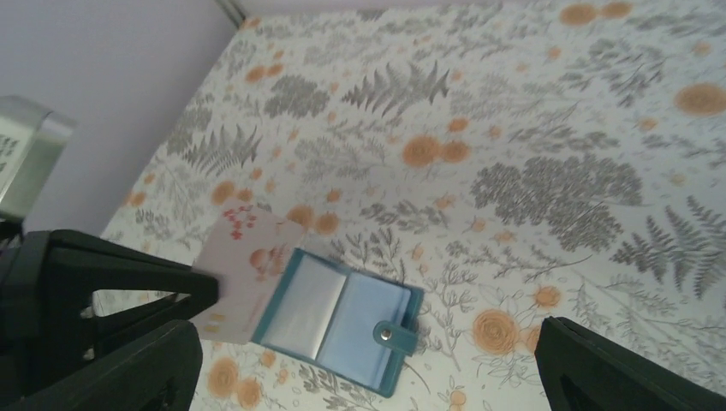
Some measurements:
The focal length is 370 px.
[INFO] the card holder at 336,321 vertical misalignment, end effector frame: down: 19.1 centimetres
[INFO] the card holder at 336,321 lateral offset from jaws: left: 3.6 centimetres
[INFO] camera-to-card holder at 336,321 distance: 37.3 centimetres
